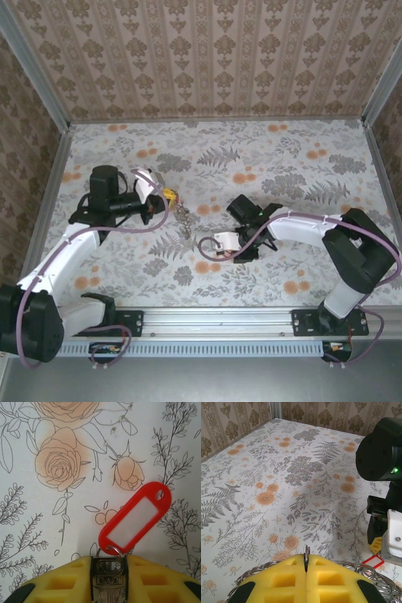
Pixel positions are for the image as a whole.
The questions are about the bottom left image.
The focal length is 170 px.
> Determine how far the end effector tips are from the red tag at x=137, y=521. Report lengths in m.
0.029 m
